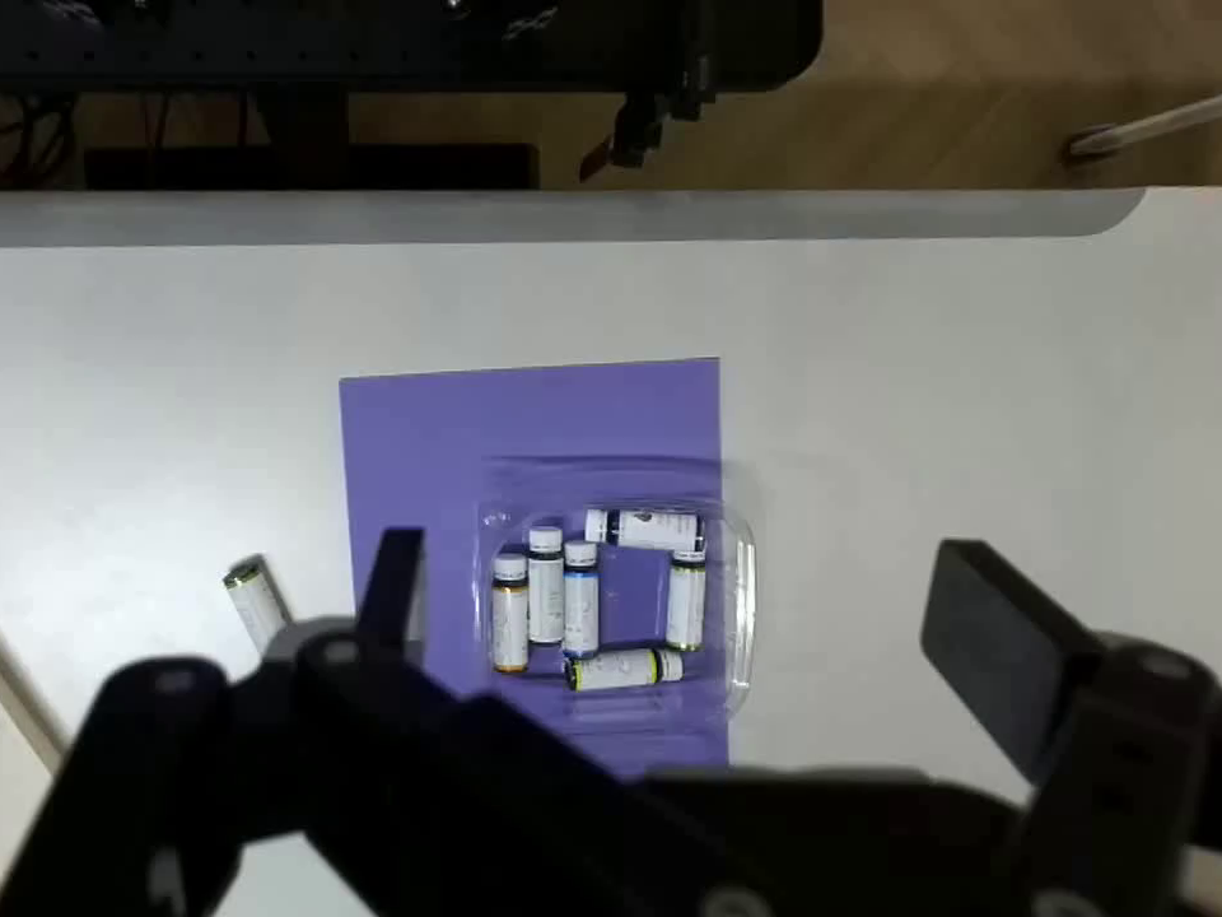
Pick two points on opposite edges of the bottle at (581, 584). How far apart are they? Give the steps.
Physical span ≈ 7.8 cm
Edge pixels: (581, 541), (581, 657)
Span in pixels = 657 − 541 = 116 px
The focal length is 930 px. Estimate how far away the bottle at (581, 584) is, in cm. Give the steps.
Distance = focal length × physical span / span in pixels = 930 × 7.8 / 116 = 62.5 cm
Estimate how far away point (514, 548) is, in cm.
63.5
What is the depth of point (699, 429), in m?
0.649
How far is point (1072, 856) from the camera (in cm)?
7.5
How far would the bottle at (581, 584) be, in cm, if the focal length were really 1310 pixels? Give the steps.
Distance = focal length × physical span / span in pixels = 1310 × 7.8 / 116 = 88.1 cm
